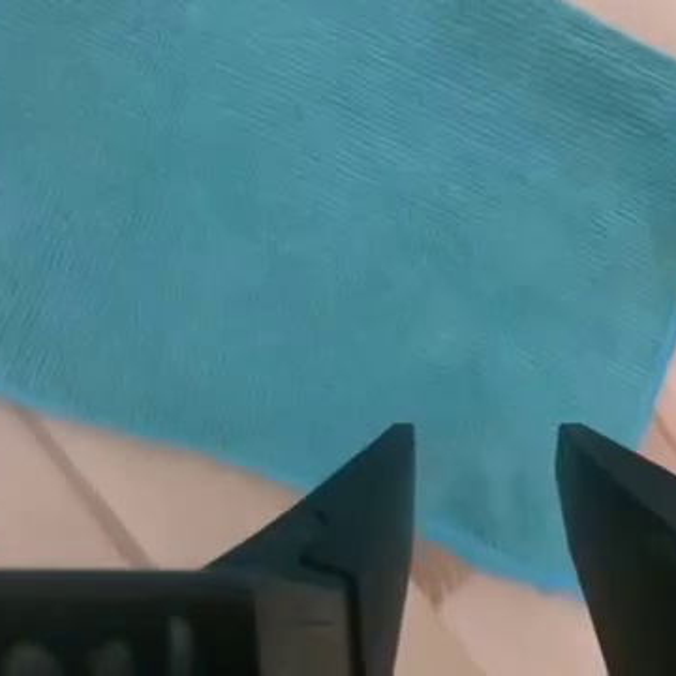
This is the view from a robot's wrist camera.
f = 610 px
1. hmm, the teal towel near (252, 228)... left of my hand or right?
left
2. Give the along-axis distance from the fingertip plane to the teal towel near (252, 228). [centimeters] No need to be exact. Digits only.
6
